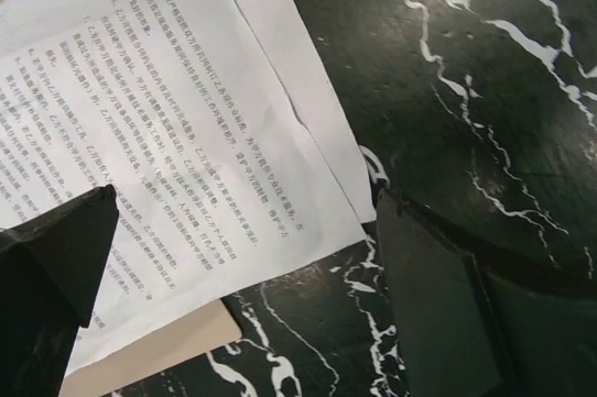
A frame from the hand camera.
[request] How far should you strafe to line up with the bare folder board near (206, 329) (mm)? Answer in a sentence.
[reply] Measured left/right from the fingertips, the bare folder board near (206, 329) sits 32 millimeters left.
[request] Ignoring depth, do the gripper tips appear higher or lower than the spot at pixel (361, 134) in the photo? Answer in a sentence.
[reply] In the photo, the gripper tips appear lower than the spot at pixel (361, 134).
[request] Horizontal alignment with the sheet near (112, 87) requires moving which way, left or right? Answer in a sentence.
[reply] Compared with the jaws, the sheet near (112, 87) is off to the left.
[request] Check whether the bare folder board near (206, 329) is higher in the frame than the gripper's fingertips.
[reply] No.
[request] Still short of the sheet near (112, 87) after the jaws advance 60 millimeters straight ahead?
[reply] yes
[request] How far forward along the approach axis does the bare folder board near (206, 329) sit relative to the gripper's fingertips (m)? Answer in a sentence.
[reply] In the gripper's forward direction, the gap from the tips to the bare folder board near (206, 329) measures 0.027 meters.
